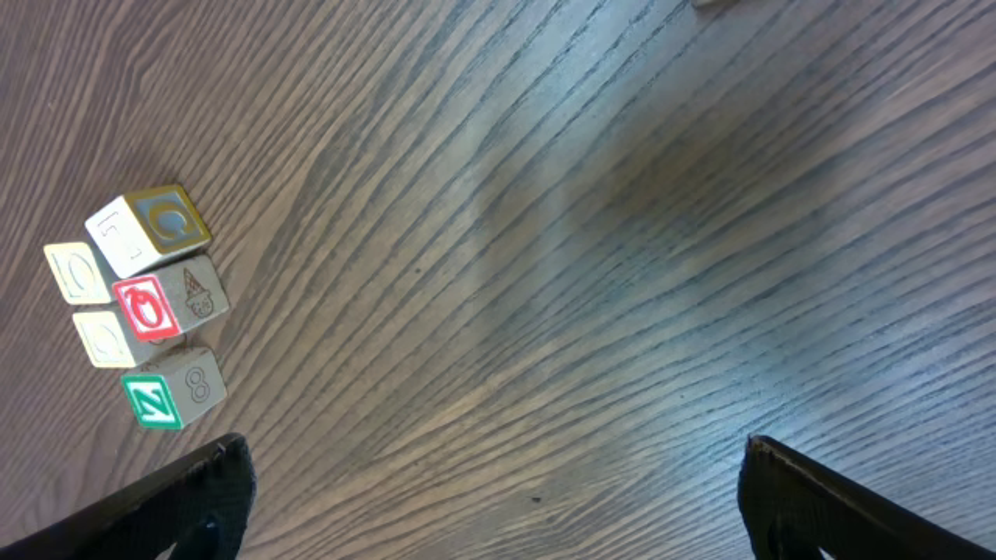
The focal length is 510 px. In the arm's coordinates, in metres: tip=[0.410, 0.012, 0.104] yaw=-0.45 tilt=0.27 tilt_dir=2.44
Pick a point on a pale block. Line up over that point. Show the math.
Pale block: at (175, 386)
Spot straight below the gripper: (569, 271)
Gap right in the image ≈ -0.190 m
Gap up in the image ≈ -0.074 m
Image right, in the arm's axes = (cos(yaw), sin(yaw)) = (cos(-0.45), sin(-0.45)) = (0.900, -0.435)
Image up, in the arm's axes = (-sin(yaw), cos(yaw)) = (0.435, 0.900)
Move = gap right · image right + gap up · image up = -0.190 · (0.900, -0.435) + (-0.074) · (0.435, 0.900) = (-0.203, 0.016) m
New position = tip + move = (0.410, 0.012) + (-0.203, 0.016) = (0.207, 0.028) m
Distance to move = √((-0.203)² + 0.016²) = 0.204 m
Already lined up (within 0.02 m)? 0.204 ≥ 0.02, so no
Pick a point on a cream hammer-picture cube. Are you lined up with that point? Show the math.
Cream hammer-picture cube: at (147, 227)
Spot straight below the gripper: (569, 271)
Gap right in the image ≈ -0.177 m
Gap up in the image ≈ 0.010 m
Image right, in the arm's axes = (cos(yaw), sin(yaw)) = (cos(-0.45), sin(-0.45)) = (0.900, -0.435)
Image up, in the arm's axes = (-sin(yaw), cos(yaw)) = (0.435, 0.900)
Move = gap right · image right + gap up · image up = -0.177 · (0.900, -0.435) + 0.010 · (0.435, 0.900) = (-0.155, 0.086) m
New position = tip + move = (0.410, 0.012) + (-0.155, 0.086) = (0.255, 0.098) m
Distance to move = √((-0.155)² + 0.086²) = 0.177 m
Lined up (within 0.02 m)? 0.177 ≥ 0.02, so no
